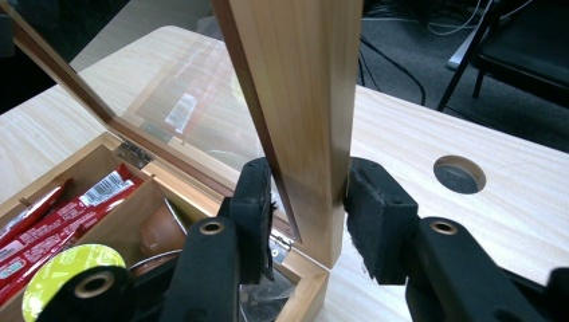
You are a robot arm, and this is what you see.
> Camera distance of the spot at 435,35 in m? Leave out the unit.
1.621
> Straight-line distance, the spot at 63,94 to the spot at 344,275 in m? Leave out the unit.
0.461
> Camera distance of the spot at 63,94 in m? Leave out the unit.
0.427
